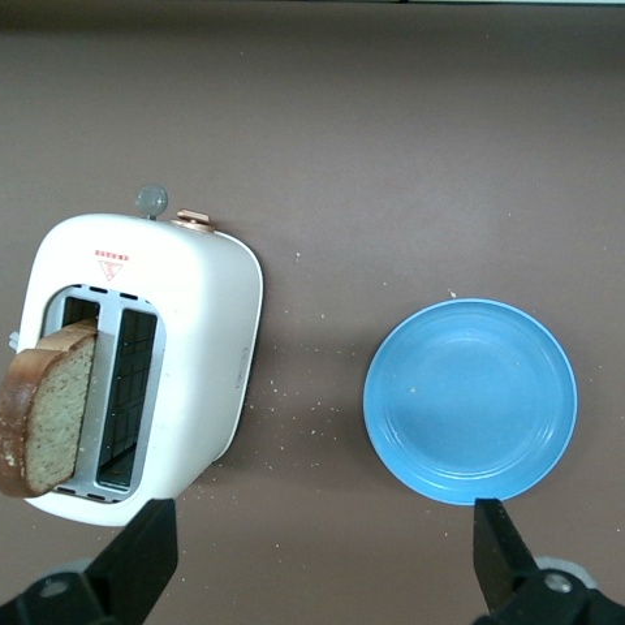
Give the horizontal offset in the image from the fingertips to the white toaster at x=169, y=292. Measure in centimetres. left 11.7 cm
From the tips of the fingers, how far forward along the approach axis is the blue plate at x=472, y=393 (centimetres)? 32.4 cm
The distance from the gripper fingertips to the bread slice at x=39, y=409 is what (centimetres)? 22.3 cm
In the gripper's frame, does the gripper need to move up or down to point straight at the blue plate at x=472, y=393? down
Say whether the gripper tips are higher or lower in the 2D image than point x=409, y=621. higher
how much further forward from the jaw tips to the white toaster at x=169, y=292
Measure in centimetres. 18.0 cm
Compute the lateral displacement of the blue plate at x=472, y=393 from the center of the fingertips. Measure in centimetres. right 12.0 cm
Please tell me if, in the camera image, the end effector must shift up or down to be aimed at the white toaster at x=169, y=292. up
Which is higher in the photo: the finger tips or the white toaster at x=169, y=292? the white toaster at x=169, y=292
